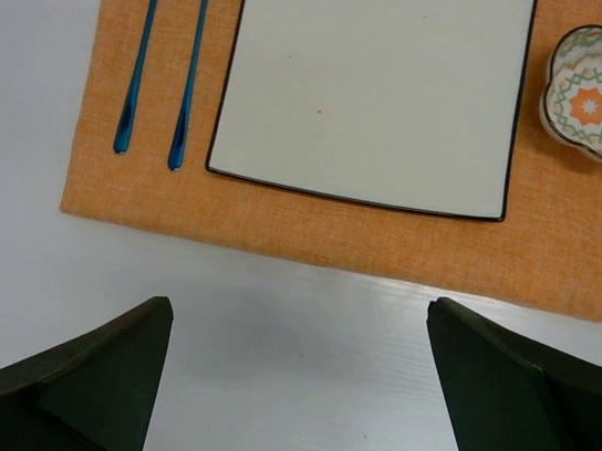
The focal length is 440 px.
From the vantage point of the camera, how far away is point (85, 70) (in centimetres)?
36.1

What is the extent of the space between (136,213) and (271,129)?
4.79 inches

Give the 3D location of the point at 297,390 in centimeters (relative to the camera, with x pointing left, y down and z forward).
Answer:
(0.3, 12.6, 32.6)

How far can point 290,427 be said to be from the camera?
1.062 feet

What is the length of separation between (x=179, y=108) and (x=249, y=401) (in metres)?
0.23

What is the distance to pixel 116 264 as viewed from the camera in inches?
13.60

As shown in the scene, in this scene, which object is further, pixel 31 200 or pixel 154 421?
pixel 31 200

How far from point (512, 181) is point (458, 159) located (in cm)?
4.5

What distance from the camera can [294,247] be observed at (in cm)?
31.9

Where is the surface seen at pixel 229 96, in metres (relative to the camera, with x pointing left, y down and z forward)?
(0.054, -0.097, 0.332)

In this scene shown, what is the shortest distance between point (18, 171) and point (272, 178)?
0.706ft

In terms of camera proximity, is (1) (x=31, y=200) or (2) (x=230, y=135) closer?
(2) (x=230, y=135)

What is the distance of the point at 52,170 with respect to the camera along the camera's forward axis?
35.6 cm

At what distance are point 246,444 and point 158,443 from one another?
0.226ft

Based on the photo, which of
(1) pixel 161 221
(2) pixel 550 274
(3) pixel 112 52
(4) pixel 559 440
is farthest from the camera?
(3) pixel 112 52

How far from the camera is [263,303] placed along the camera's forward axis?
33.4 centimetres

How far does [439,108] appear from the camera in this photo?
31.8cm

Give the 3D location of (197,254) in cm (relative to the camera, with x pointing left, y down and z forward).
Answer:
(8.1, 2.3, 34.1)

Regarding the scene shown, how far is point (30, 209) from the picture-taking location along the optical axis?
1.164 ft

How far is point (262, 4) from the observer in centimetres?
34.0

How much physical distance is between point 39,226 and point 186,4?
0.21 metres

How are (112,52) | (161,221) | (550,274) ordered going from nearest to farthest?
(550,274) → (161,221) → (112,52)
